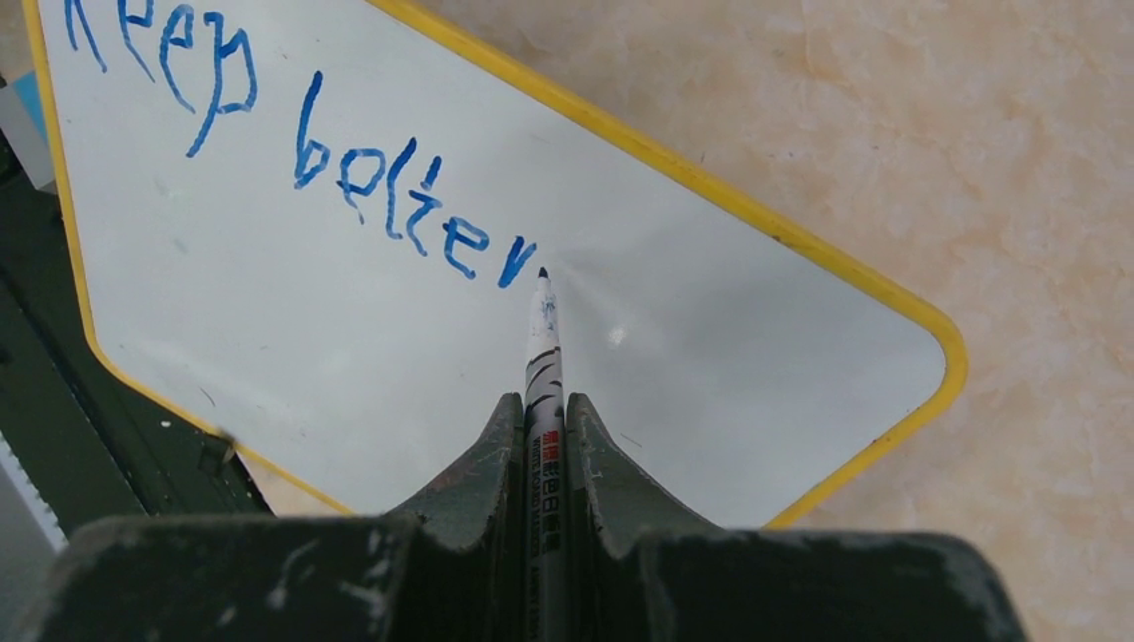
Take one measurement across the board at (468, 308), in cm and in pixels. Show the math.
True span ≈ 35.5 cm
Opposite edges: (37, 60), (810, 505)
Apparent span = √((810 - 37)² + (505 - 60)²) = 892 px
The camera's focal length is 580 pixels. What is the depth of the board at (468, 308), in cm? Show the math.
Depth = focal length · true span / apparent span = 580 · 35.5 / 892 = 23.1 cm
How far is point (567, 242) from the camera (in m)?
0.198
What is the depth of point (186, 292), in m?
0.273
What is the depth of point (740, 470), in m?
0.232
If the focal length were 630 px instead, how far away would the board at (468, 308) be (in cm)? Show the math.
Depth = focal length · true span / apparent span = 630 · 35.5 / 892 = 25.1 cm
